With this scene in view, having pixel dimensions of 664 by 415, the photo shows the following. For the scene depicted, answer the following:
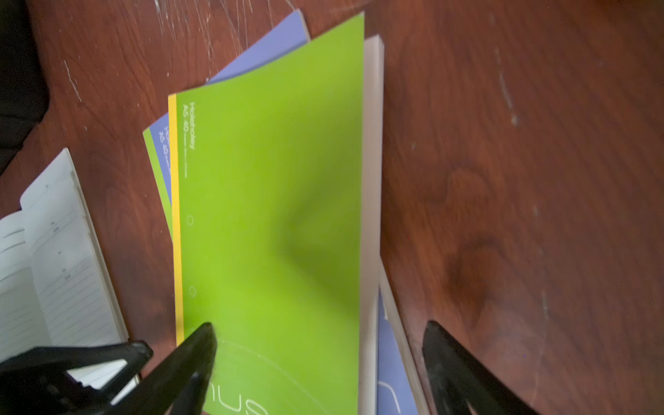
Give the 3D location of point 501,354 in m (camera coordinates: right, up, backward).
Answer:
(0.080, -0.062, -0.103)

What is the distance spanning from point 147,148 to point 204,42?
0.303 ft

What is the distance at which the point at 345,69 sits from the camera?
0.381ft

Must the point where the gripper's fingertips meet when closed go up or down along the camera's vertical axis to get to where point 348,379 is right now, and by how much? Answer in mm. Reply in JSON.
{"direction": "down", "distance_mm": 38}

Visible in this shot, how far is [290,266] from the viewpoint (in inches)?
5.35

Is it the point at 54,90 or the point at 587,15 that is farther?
the point at 54,90

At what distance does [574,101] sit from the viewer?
0.088m

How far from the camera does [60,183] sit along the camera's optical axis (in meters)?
0.247

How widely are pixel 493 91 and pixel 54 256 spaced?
0.417 m

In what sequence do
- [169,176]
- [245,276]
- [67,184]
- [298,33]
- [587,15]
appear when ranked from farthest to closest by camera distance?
[67,184] > [169,176] > [245,276] > [298,33] > [587,15]

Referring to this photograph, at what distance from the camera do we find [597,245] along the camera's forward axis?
8.9cm

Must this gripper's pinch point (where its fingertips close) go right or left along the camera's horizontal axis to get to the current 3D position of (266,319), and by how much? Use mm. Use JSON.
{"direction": "left", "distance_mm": 36}

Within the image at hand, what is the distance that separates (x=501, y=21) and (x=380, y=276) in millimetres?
116

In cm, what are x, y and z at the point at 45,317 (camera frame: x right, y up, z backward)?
(-33.2, -12.8, -27.9)

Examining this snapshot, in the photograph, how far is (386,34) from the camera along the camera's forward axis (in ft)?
0.370

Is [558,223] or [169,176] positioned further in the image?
[169,176]

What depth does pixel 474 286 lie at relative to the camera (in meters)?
0.105

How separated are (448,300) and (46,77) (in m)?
0.429

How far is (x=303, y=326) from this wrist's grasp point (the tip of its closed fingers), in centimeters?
4.5

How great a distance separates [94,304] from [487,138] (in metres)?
0.351

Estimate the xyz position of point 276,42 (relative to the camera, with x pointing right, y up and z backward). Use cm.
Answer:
(-2.6, 8.8, -13.6)

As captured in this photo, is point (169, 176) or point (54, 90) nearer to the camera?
point (169, 176)

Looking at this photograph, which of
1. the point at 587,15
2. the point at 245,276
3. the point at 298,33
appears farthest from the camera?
the point at 245,276

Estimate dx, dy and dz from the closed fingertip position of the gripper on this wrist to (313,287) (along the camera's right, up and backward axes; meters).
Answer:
(-0.005, 0.007, -0.036)

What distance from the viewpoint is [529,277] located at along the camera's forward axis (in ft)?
0.319

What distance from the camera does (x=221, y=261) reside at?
15.9 cm

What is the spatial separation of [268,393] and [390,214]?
133 millimetres
